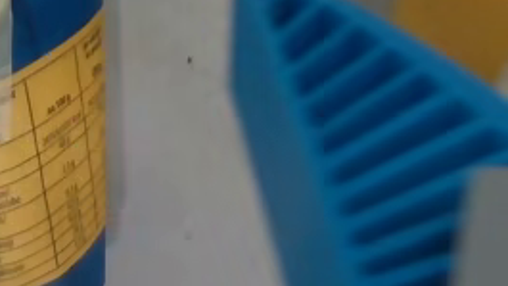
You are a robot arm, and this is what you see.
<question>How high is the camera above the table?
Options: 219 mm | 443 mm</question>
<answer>219 mm</answer>
